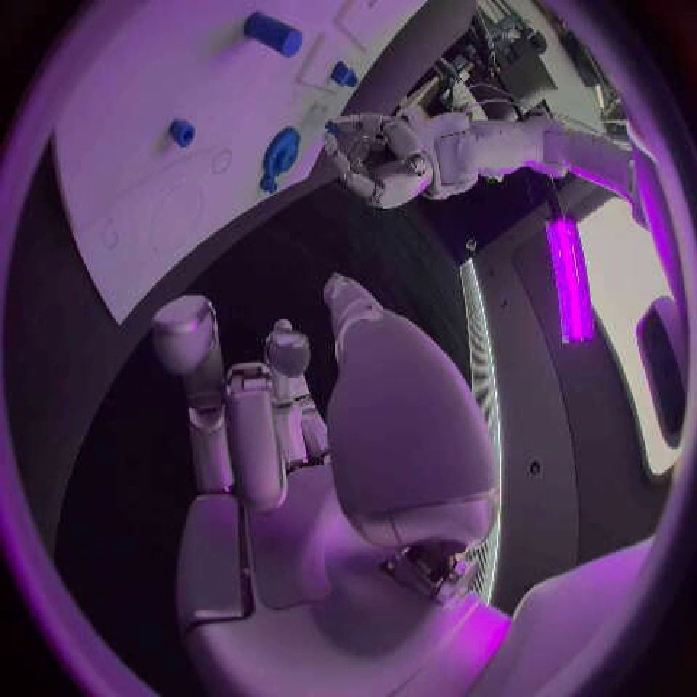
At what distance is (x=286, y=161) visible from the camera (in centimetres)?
21.7

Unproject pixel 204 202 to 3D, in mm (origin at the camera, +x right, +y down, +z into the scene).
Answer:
(-149, -123, 155)

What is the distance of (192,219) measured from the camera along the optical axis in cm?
15.4

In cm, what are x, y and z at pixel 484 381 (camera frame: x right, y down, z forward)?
(141.7, 27.9, 168.3)

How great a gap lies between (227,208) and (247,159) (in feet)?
0.194

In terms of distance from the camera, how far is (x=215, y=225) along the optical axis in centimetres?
20.1

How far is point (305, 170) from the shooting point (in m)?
0.335

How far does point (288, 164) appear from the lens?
22.4 cm

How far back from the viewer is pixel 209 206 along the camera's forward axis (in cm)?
16.8

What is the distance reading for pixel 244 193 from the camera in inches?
8.40

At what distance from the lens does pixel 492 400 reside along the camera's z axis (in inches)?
59.95

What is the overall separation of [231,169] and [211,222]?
6.1 centimetres

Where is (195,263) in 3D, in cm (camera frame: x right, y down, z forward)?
(-21.5, -9.6, 22.4)

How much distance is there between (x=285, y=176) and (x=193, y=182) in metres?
0.199

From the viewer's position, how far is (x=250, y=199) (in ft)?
0.778
